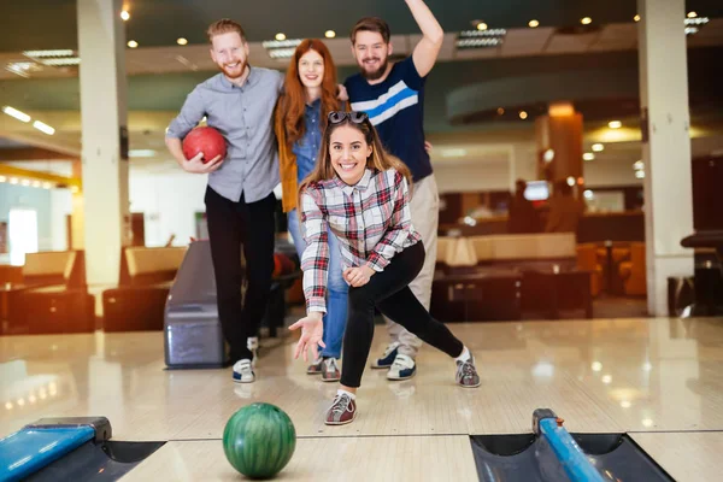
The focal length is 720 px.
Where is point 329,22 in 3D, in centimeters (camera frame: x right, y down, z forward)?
(-26, -179, 591)

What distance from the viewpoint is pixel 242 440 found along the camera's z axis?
5.86 feet

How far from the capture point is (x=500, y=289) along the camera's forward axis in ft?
18.5

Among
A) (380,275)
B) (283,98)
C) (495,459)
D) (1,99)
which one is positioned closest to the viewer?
(495,459)

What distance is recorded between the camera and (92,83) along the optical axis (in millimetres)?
5508

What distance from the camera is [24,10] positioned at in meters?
5.38

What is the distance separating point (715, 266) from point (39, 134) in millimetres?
5241

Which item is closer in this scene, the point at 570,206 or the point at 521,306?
the point at 521,306

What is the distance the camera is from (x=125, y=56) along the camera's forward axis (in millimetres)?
5695

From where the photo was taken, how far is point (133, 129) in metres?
6.29

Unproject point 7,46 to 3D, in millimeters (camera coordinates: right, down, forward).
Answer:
(-2742, -1509, 5602)

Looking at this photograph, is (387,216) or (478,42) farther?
(478,42)

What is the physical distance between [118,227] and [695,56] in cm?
473

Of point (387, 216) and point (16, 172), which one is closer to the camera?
point (387, 216)

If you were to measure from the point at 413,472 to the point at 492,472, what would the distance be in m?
0.27

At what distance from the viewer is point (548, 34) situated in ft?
24.5

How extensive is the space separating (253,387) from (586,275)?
3626 mm

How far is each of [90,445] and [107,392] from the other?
910 millimetres

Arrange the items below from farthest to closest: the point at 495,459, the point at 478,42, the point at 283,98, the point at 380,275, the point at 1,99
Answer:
the point at 478,42
the point at 1,99
the point at 283,98
the point at 380,275
the point at 495,459

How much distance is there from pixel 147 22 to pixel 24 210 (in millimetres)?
1766

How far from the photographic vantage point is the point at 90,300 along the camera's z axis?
5488mm

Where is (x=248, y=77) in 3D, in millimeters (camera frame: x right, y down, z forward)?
(-506, -734, 3246)

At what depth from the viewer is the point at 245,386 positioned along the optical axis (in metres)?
3.08
